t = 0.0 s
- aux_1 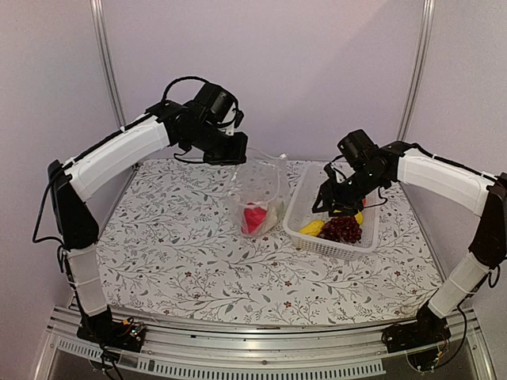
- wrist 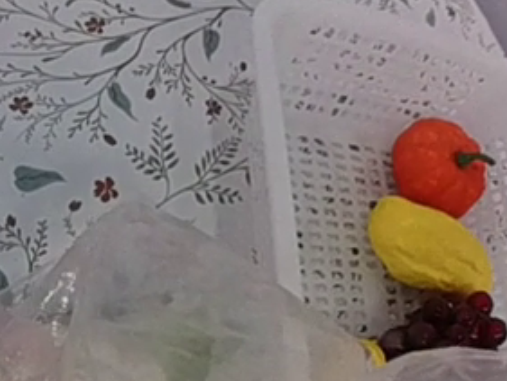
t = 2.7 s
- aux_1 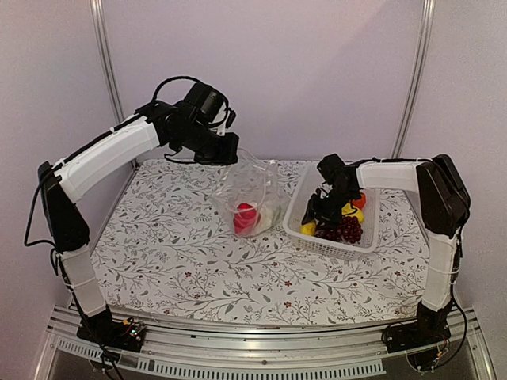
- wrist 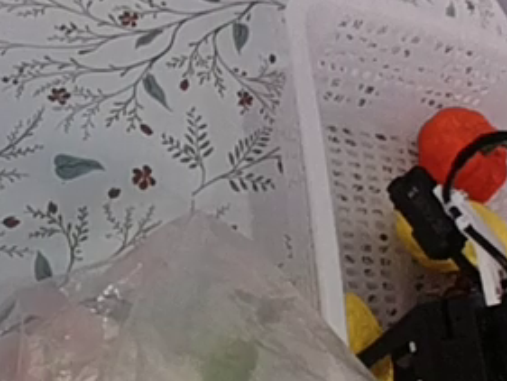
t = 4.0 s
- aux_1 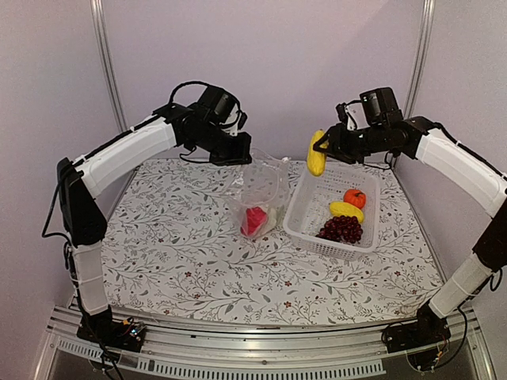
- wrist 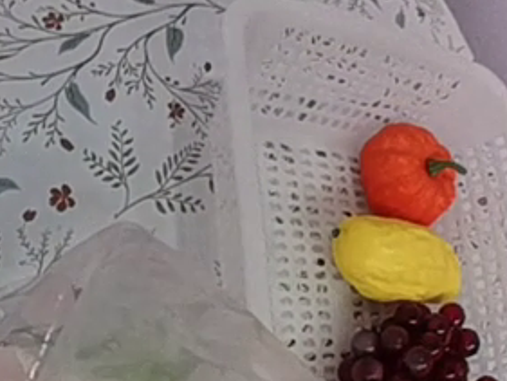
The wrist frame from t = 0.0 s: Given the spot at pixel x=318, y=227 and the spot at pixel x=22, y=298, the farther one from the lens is the spot at pixel x=318, y=227.
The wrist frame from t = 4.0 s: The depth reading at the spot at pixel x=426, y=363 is 37.3 cm.
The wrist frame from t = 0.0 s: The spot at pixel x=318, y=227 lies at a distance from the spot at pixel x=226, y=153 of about 8.5 cm.
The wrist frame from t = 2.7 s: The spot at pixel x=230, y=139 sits 44.2 cm from the camera.
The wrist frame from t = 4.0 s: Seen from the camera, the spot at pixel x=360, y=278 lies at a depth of 40.5 cm.
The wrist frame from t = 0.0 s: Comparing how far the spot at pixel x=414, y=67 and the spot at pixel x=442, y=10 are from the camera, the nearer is the spot at pixel x=414, y=67.
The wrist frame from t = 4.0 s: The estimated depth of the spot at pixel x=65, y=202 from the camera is 35.9 cm.
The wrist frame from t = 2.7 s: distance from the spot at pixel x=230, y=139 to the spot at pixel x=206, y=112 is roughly 2.6 cm
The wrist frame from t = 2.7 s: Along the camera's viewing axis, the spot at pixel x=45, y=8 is 42.6 cm out.
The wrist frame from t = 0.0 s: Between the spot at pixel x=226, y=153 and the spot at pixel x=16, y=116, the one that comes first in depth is the spot at pixel x=16, y=116.
